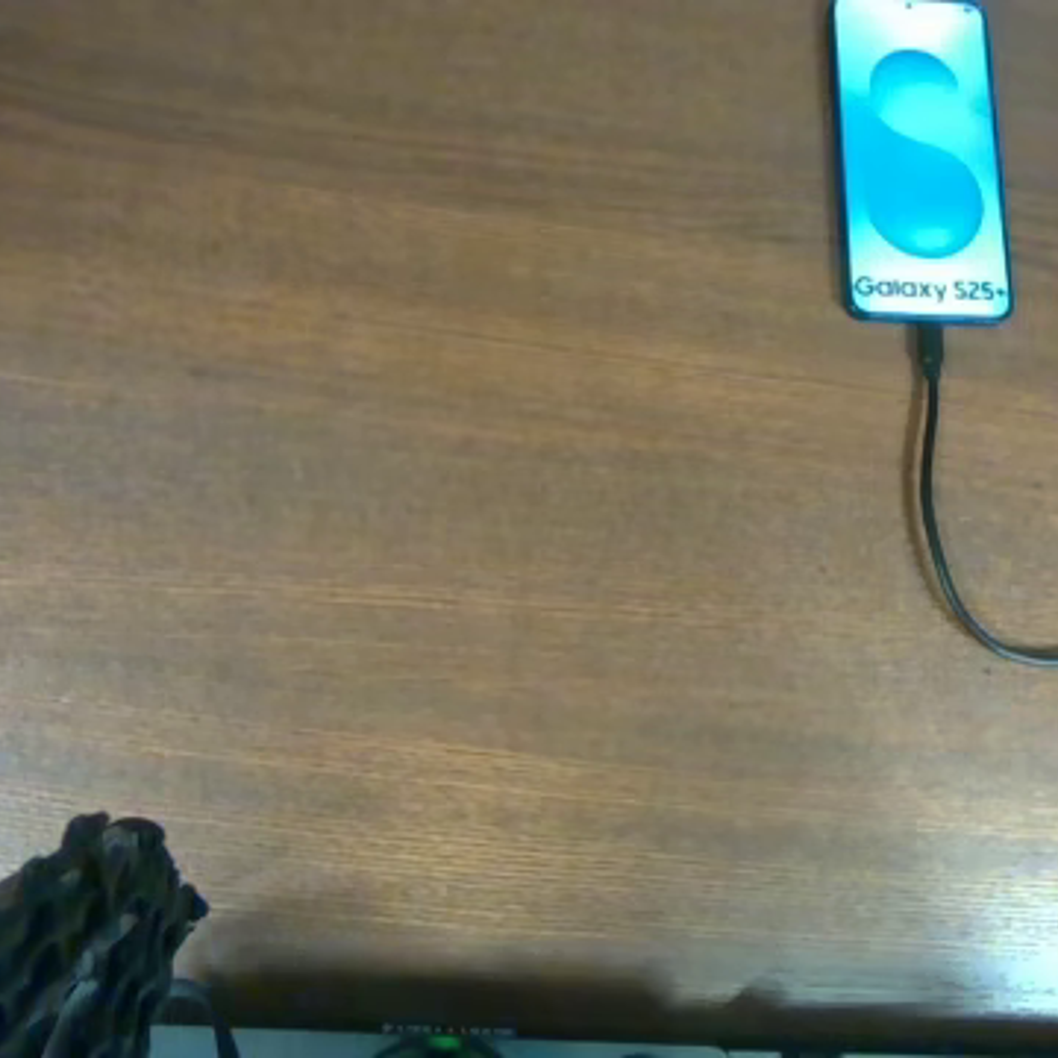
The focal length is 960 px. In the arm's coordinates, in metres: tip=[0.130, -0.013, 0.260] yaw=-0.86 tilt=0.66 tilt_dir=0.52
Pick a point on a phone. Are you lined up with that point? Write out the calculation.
Phone: pixel (918, 130)
Where the gripper would land if lowered straight down: (526, 756)
Gap right in the picture: about 0.167 m
Gap up in the picture: about 0.275 m
Picture right, in the arm's axes = (cos(yaw), sin(yaw)) = (cos(-0.86), sin(-0.86)) = (0.652, -0.758)
Picture up, in the arm's axes = (-sin(yaw), cos(yaw)) = (0.758, 0.652)
Move = gap right * picture right + gap up * picture up = 0.167 * (0.652, -0.758) + 0.275 * (0.758, 0.652) = (0.317, 0.053) m
Goal = tip + move = (0.130, -0.013) + (0.317, 0.053) = (0.447, 0.040) m
Length of the move = sqrt(0.317^2 + 0.053^2) = 0.321 m
Lined up (within 0.02 m)? 0.321 >= 0.02, so no
